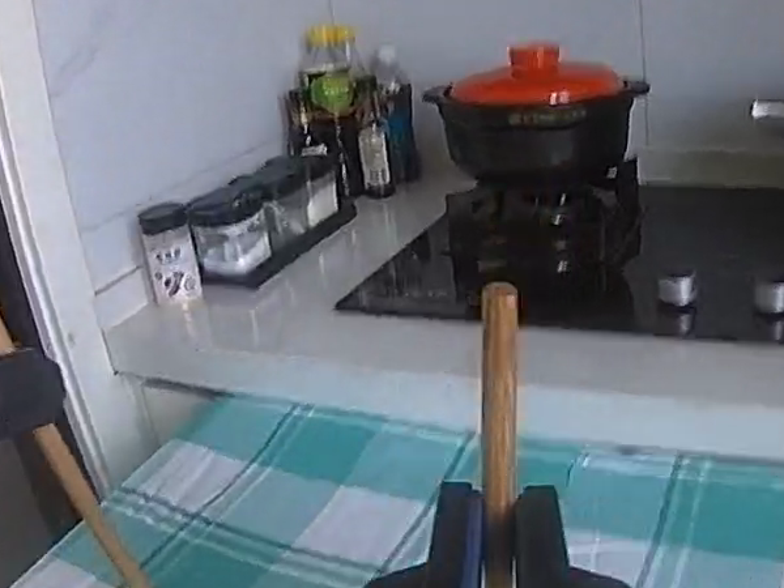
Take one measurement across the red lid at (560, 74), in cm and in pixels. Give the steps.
True size ≈ 15.1 cm
Opposite edges: (478, 74), (617, 74)
Size in pixels = 617 − 478 = 139 px
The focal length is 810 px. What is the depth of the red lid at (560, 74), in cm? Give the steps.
Depth = focal length × true size / size in pixels = 810 × 15.1 / 139 = 88.0 cm
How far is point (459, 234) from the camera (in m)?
0.88
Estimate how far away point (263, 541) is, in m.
0.57
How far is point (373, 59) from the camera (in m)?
1.12
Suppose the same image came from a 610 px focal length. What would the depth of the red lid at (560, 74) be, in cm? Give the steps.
Depth = focal length × true size / size in pixels = 610 × 15.1 / 139 = 66.3 cm
